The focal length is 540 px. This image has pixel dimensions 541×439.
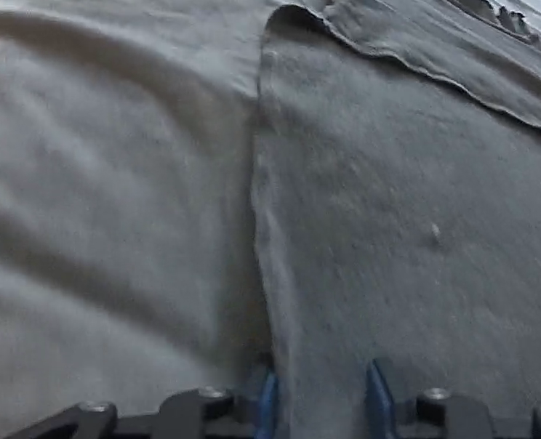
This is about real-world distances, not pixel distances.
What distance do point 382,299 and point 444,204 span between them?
0.225ft

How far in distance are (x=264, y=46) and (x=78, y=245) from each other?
14.5 centimetres

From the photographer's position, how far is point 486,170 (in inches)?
10.30

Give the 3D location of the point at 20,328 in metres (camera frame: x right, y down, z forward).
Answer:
(-0.066, 0.027, 0.129)

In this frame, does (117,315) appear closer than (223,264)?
Yes

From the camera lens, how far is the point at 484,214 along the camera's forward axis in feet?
0.78

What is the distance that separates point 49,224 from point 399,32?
9.69 inches

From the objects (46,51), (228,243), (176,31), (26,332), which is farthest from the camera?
(176,31)

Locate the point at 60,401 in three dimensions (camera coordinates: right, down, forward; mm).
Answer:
(-53, 44, 122)

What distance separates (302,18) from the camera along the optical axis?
279 millimetres

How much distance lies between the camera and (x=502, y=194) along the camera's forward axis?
0.830 feet

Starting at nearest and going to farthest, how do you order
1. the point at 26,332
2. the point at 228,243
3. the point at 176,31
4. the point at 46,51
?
the point at 26,332 → the point at 228,243 → the point at 46,51 → the point at 176,31

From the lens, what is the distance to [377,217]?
20.7 cm

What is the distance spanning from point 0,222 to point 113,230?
3.5 cm

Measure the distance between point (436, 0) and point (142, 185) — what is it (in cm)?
31.1

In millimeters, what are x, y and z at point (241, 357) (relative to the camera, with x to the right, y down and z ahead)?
(-8, 39, 150)

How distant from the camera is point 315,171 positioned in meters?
0.21

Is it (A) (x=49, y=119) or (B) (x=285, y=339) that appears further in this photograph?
(A) (x=49, y=119)

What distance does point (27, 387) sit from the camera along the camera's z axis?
0.396 feet

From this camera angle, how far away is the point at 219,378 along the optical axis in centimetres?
14.3

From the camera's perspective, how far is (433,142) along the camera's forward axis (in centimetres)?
25.8

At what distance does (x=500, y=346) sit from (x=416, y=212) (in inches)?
2.55

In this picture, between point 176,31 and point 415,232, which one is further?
point 176,31
